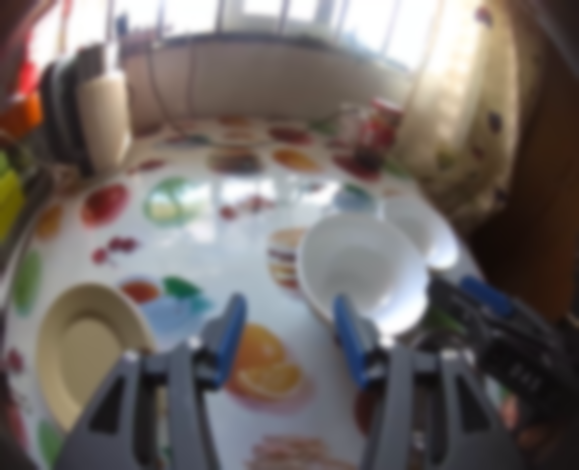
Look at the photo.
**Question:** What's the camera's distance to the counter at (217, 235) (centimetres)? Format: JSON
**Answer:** {"answer_cm": 24.1}

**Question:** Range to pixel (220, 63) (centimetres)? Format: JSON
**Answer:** {"answer_cm": 36.3}

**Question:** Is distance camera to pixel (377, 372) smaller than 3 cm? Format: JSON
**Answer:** {"answer": false}

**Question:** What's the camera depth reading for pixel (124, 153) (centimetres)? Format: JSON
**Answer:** {"answer_cm": 28.7}

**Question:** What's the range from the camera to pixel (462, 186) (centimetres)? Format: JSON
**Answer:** {"answer_cm": 46.6}

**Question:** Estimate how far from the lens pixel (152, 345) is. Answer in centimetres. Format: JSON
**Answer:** {"answer_cm": 12.7}

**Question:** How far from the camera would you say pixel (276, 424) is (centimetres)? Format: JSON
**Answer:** {"answer_cm": 13.2}

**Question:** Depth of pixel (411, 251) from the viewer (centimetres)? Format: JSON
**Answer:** {"answer_cm": 17.4}

